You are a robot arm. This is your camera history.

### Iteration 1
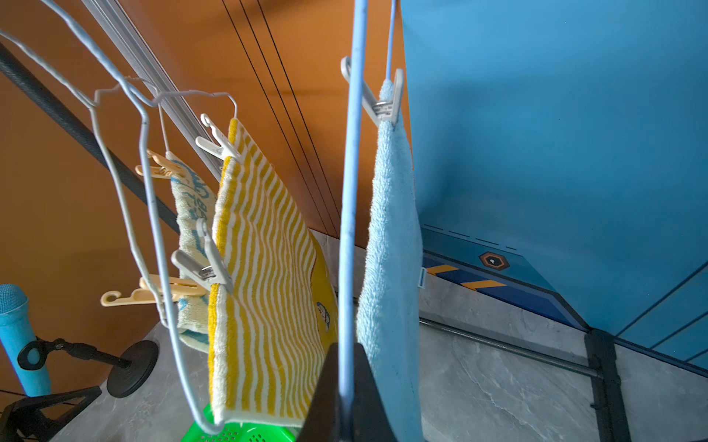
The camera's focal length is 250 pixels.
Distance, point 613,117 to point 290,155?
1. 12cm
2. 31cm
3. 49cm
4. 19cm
3. 49cm

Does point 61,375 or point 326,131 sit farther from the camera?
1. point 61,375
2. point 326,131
1. point 61,375


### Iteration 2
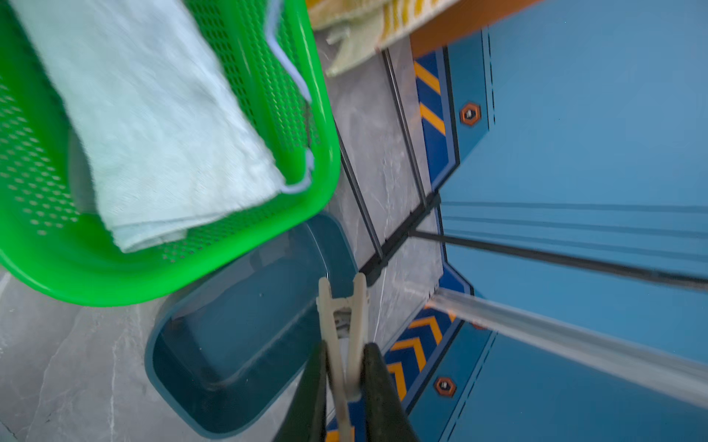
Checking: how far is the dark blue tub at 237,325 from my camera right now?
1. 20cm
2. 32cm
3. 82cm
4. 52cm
2. 32cm

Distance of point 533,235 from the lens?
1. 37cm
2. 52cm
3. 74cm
2. 52cm


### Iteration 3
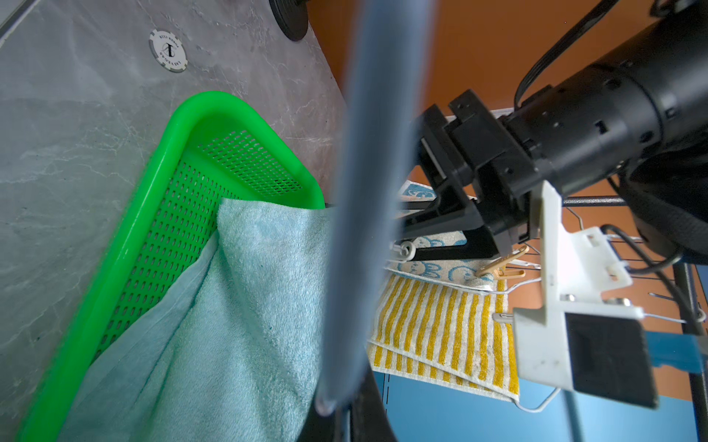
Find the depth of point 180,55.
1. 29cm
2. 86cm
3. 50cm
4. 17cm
1. 29cm


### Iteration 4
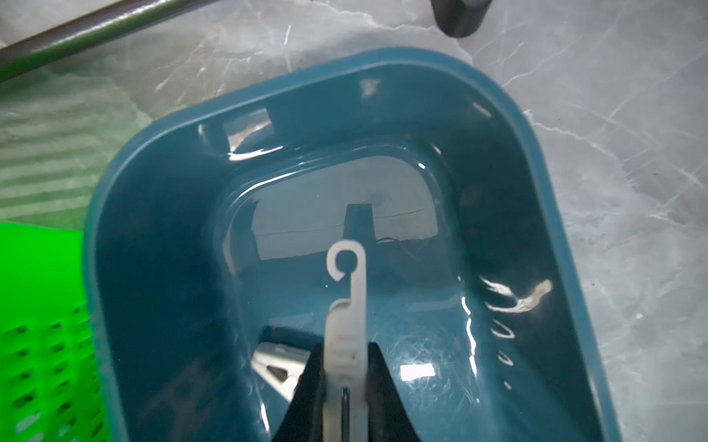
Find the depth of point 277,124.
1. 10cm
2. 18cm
1. 10cm

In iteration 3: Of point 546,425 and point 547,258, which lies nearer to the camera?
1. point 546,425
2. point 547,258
2. point 547,258

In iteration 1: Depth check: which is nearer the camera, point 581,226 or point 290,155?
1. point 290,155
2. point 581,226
2. point 581,226


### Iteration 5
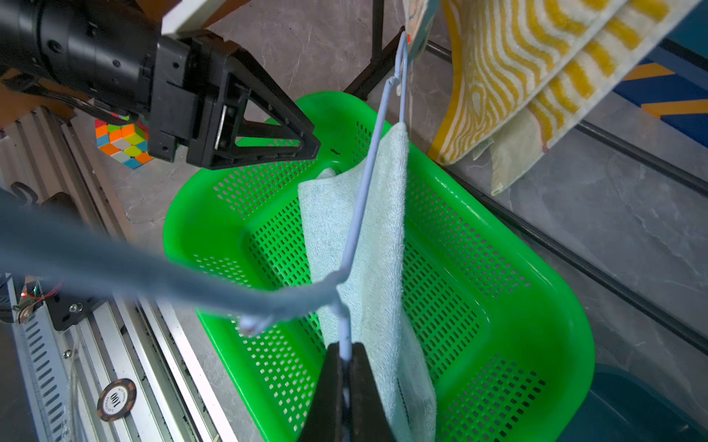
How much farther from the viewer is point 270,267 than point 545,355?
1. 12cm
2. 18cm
1. 12cm

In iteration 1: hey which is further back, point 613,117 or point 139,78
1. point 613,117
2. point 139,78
2. point 139,78

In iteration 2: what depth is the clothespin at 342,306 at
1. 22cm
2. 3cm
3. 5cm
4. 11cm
4. 11cm

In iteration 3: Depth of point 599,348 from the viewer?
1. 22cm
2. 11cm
2. 11cm

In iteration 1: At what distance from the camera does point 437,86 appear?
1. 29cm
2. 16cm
1. 29cm

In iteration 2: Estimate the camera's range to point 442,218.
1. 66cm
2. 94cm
1. 66cm

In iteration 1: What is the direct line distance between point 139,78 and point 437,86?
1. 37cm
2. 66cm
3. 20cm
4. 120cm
2. 66cm

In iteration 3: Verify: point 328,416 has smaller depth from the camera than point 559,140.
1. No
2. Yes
2. Yes

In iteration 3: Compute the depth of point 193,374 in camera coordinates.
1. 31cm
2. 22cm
2. 22cm

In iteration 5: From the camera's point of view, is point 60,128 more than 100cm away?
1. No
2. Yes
1. No

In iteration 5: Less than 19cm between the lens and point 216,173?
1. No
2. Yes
1. No

